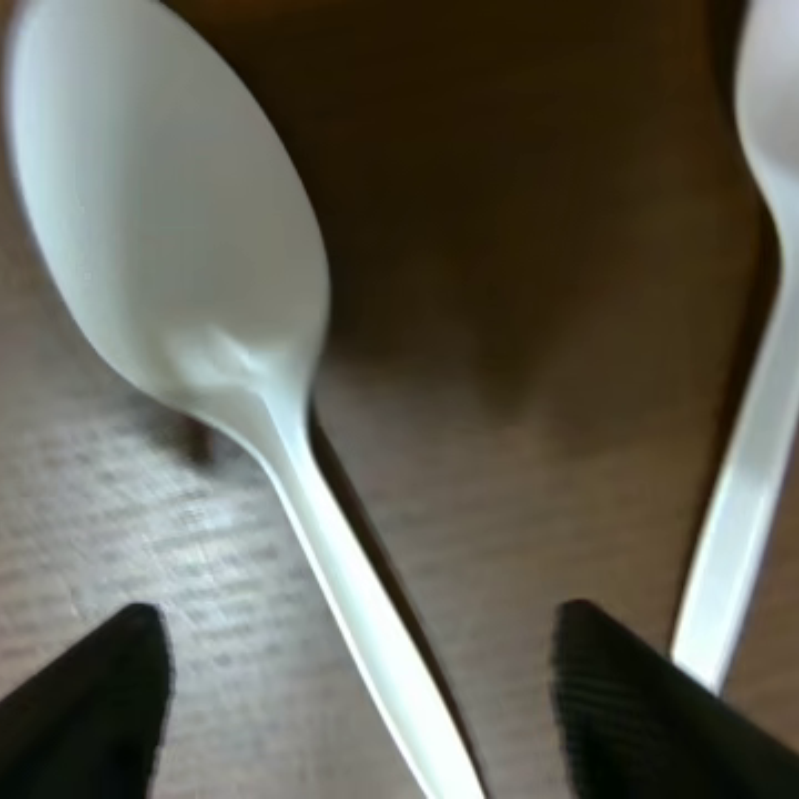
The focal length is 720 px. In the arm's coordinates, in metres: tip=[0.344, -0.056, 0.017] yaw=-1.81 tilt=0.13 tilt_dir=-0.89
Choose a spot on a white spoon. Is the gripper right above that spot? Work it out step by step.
White spoon: at (156, 174)
Going straight down, the gripper lands at: (335, 541)
Error right in the image ~ -0.025 m
Error up in the image ~ 0.060 m
Image right, in the arm's axes = (cos(yaw), sin(yaw)) = (cos(-1.81), sin(-1.81)) = (-0.237, -0.972)
Image up, in the arm's axes = (-sin(yaw), cos(yaw)) = (0.972, -0.237)
Move = error right * image right + error up * image up = -0.025 * (-0.237, -0.972) + 0.060 * (0.972, -0.237) = (0.064, 0.010) m
Target = tip + move = (0.344, -0.056) + (0.064, 0.010) = (0.408, -0.046) m
Distance to move = sqrt(0.064**2 + 0.010**2) = 0.065 m
Lined up (within 0.02 m)? 0.065 >= 0.02, so no
